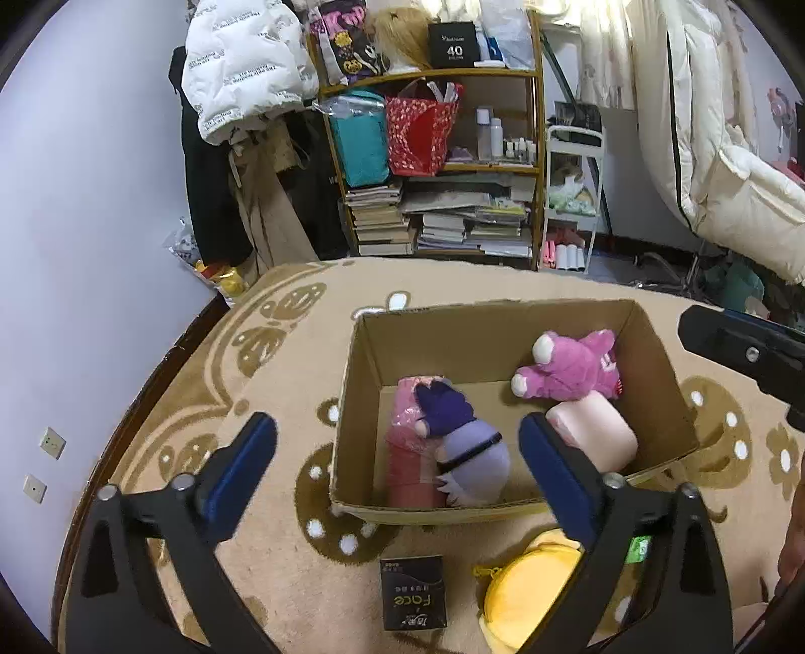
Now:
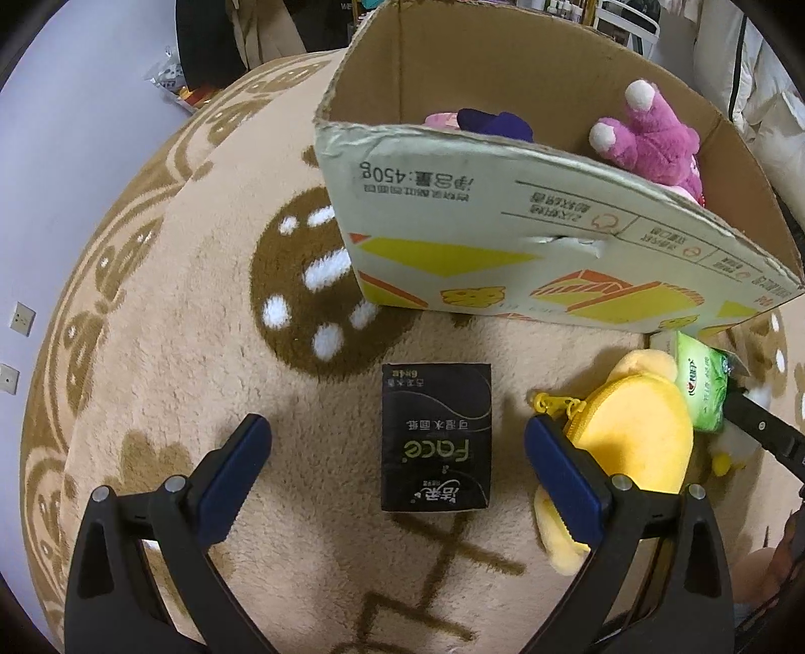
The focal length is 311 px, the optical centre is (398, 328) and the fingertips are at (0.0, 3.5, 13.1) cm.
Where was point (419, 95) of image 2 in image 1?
[392, 368]
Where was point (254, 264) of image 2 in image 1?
[296, 496]
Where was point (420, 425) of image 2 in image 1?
[402, 589]
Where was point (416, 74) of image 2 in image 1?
[385, 358]
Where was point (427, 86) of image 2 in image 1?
[395, 363]
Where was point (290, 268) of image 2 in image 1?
[321, 502]
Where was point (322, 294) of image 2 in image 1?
[343, 517]
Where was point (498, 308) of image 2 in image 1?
[452, 520]
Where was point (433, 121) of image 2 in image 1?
[402, 387]
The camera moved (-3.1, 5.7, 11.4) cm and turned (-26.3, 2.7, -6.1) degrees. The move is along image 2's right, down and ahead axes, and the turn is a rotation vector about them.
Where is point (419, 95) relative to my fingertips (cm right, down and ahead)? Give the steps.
Same point in image 1: (392, 368)
Lens distortion: too large to triangulate
Depth ≈ 16.0 cm
Right of the camera ≈ 1.4 cm
Down from the camera ≈ -15.1 cm
From the fingertips = (right, down, depth) - fingertips = (1.4, -15.1, 16.0) - (0.0, 3.5, 13.1) = (1.4, -18.6, 2.9) cm
Between the fingers? no
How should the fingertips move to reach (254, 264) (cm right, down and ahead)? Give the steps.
Same point in image 1: (296, 496)
Lens distortion: too large to triangulate
Depth ≈ 16.5 cm
Right of the camera ≈ -8.3 cm
Down from the camera ≈ -3.7 cm
From the fingertips = (right, down, depth) - fingertips = (-8.3, -3.7, 16.5) - (0.0, 3.5, 13.1) = (-8.3, -7.2, 3.4) cm
Between the fingers? no
